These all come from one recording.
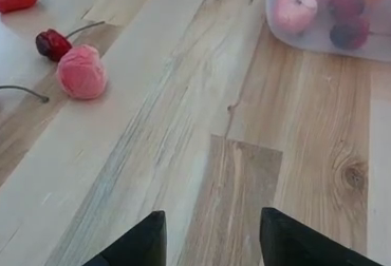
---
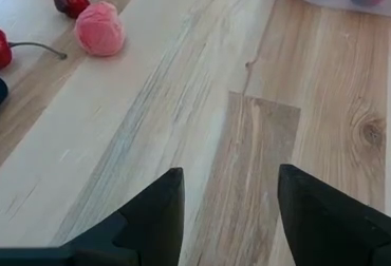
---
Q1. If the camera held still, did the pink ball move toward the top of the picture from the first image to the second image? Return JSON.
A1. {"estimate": "yes"}

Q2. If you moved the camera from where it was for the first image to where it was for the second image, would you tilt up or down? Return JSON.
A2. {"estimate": "down"}

